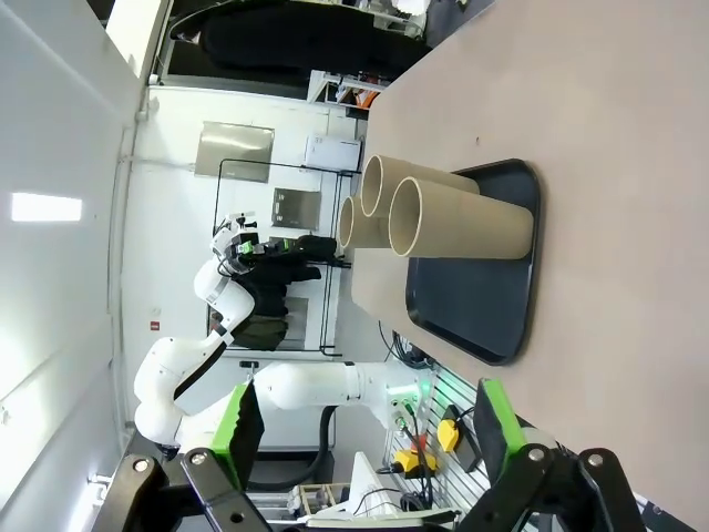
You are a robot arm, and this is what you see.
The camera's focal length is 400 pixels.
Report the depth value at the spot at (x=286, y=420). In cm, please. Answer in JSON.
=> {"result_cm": 428.5}
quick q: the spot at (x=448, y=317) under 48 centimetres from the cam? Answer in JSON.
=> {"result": false}
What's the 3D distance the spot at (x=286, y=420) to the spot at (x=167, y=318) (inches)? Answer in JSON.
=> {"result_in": 68.5}
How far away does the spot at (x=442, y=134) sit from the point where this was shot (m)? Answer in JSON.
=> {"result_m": 0.681}
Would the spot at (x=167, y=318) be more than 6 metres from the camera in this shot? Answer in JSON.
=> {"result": false}
